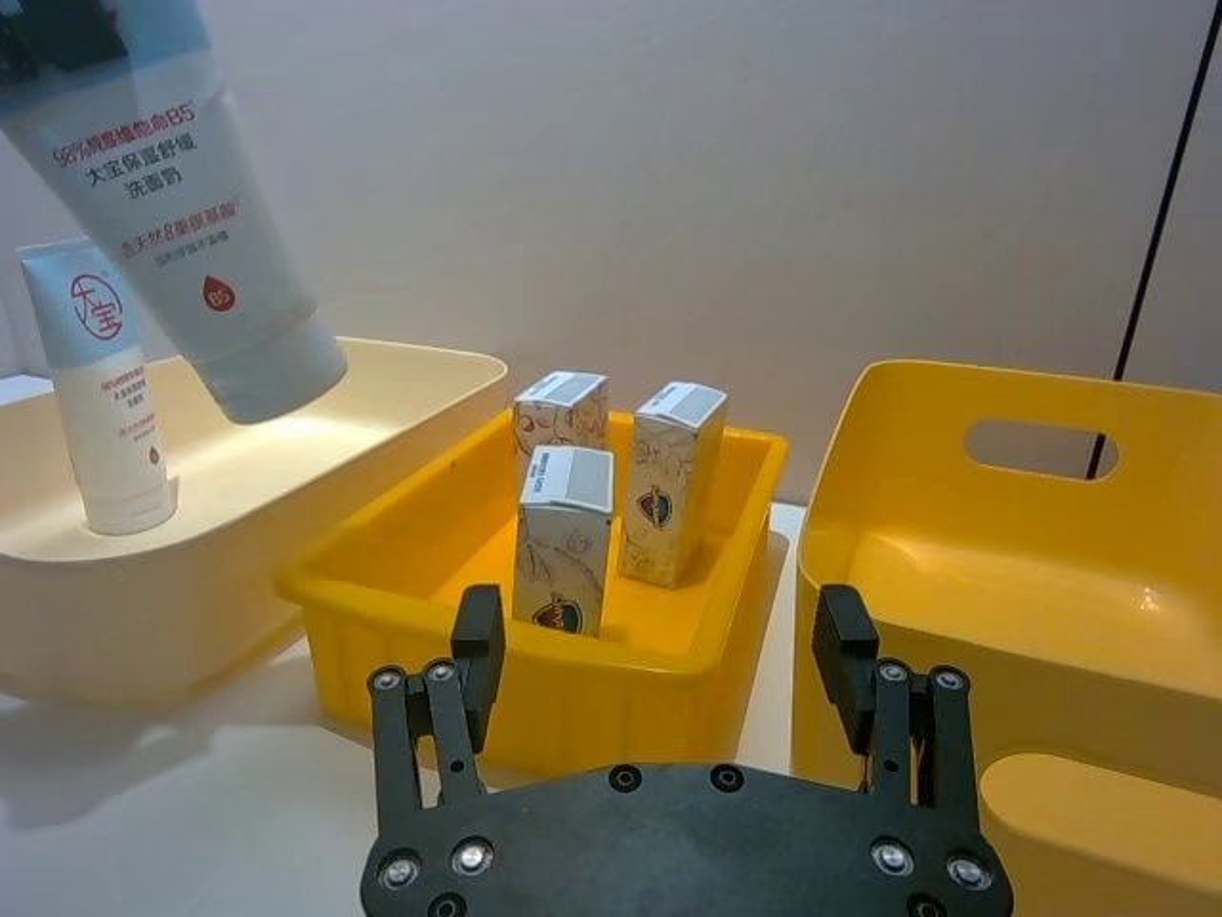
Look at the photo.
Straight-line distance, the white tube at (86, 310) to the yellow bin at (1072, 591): 0.583 m.
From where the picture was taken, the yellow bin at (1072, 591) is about 0.427 m away.
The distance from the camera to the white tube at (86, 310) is 0.420 m.
